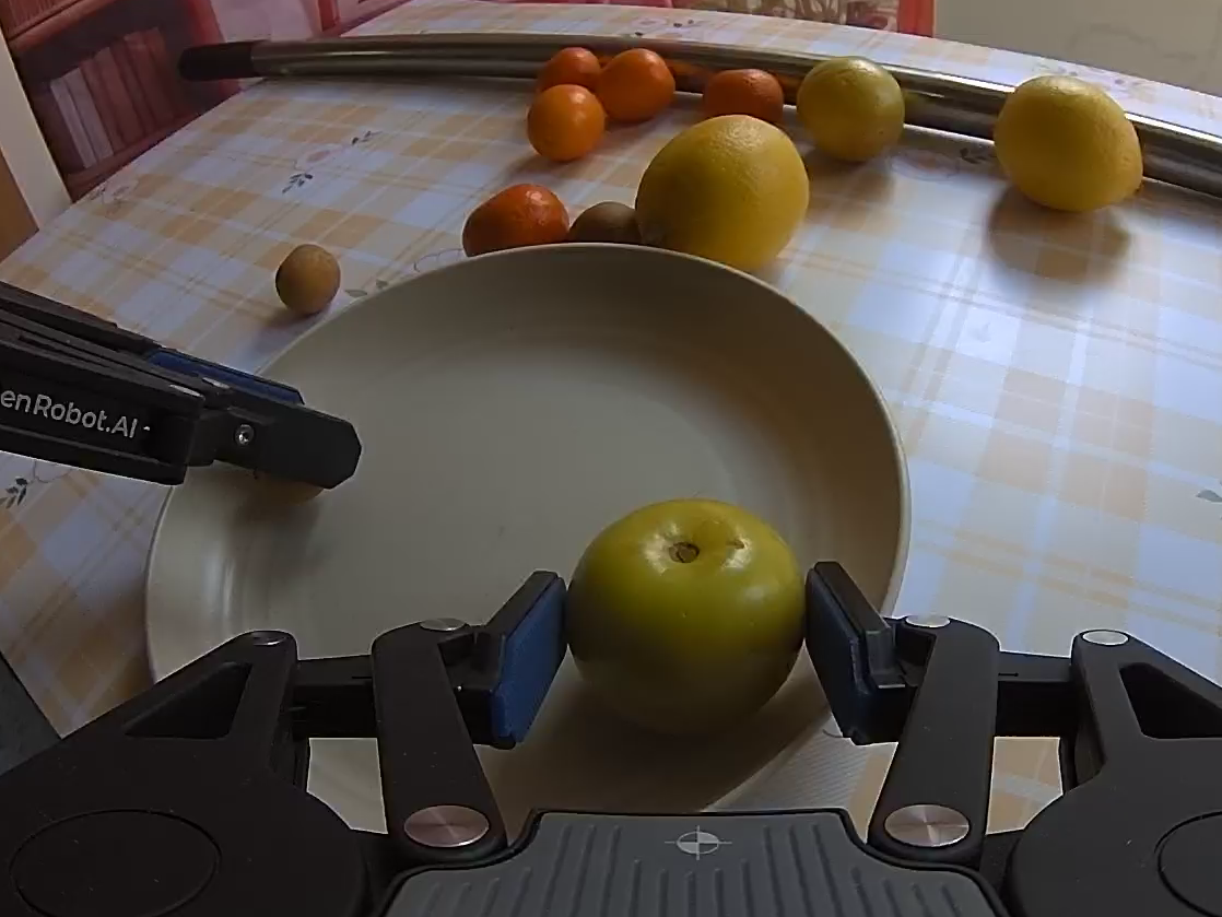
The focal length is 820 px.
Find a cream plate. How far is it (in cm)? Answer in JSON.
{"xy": [563, 398], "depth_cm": 24.5}
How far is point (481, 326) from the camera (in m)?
0.262
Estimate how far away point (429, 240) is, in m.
0.328
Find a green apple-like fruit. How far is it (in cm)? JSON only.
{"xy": [689, 595], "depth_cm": 12.3}
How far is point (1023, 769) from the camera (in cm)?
15.0
